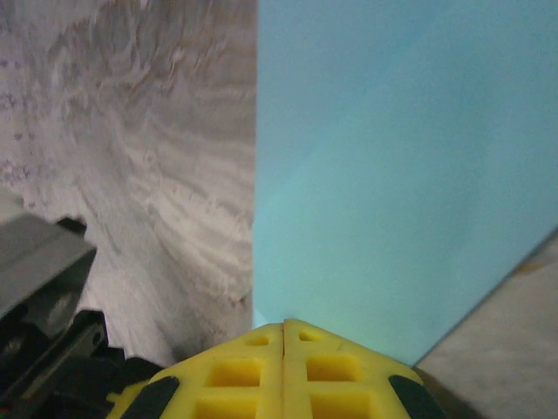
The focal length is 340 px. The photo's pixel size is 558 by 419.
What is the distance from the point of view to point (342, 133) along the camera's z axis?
0.073 meters

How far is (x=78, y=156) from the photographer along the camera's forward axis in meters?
0.280

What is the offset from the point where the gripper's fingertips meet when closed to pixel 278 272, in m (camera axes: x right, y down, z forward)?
(-0.002, -0.017, 0.005)

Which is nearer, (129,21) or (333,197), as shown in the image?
(333,197)

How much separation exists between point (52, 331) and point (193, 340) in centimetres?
5.8

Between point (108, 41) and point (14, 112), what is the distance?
516mm

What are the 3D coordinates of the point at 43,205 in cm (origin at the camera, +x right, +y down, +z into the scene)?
(-39.2, -0.7, 55.8)

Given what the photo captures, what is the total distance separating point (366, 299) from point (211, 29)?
0.295 feet

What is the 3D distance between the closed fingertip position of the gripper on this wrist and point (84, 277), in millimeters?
68

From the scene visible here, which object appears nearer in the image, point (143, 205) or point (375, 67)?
point (375, 67)

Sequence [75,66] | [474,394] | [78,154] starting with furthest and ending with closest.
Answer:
[78,154]
[75,66]
[474,394]

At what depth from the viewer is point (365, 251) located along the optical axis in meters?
0.074

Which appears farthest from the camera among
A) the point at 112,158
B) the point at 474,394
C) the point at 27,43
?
the point at 27,43

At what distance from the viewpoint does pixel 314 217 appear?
0.275ft

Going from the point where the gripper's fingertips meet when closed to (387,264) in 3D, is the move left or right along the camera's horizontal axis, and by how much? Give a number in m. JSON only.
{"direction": "right", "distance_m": 0.021}

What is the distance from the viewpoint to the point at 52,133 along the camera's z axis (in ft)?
1.179

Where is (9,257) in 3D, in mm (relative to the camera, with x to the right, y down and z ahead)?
(-68, 12, 84)

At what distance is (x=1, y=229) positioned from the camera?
90 millimetres

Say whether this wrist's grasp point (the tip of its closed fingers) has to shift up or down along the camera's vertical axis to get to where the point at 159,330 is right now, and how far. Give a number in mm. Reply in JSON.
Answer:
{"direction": "down", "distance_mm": 33}

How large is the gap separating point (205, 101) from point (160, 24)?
0.142ft

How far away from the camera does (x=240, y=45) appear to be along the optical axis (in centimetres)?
9.4

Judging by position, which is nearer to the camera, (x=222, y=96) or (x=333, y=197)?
(x=333, y=197)

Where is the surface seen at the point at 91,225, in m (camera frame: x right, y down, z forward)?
(-0.158, 0.013, 0.284)

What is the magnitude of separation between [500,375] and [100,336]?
0.541 feet

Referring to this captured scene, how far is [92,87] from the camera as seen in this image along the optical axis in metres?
0.214

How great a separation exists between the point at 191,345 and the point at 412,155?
139mm

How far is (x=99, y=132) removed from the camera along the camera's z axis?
0.714 feet
